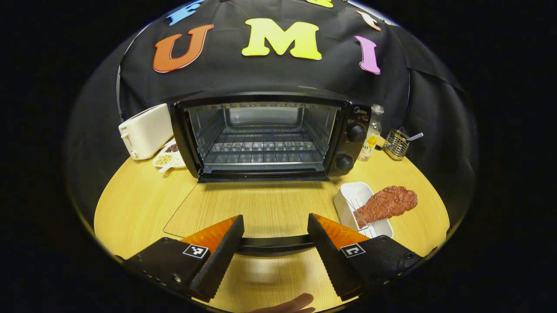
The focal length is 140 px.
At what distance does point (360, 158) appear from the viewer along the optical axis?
345 millimetres

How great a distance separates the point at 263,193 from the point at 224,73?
493 mm

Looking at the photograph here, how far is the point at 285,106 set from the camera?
176 mm

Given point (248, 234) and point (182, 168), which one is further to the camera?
point (182, 168)

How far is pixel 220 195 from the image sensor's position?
243 mm

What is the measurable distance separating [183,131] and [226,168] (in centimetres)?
11.3

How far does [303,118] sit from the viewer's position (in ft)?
1.365

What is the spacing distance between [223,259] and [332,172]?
0.791 ft

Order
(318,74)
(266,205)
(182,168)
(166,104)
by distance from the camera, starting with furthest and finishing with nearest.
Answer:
(318,74), (166,104), (182,168), (266,205)

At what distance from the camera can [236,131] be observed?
385 millimetres

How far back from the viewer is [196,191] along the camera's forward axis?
245mm

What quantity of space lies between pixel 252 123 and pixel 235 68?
267mm

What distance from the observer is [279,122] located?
43.3 centimetres

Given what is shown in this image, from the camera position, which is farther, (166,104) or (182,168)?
(166,104)

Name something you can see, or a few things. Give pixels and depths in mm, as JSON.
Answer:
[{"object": "oven door handle", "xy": [275, 246], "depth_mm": 124}]

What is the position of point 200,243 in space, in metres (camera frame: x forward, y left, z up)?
(0.077, 0.058, -0.074)

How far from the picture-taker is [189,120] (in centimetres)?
17.7

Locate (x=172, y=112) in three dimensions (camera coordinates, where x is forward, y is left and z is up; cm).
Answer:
(15.2, 15.5, 7.9)
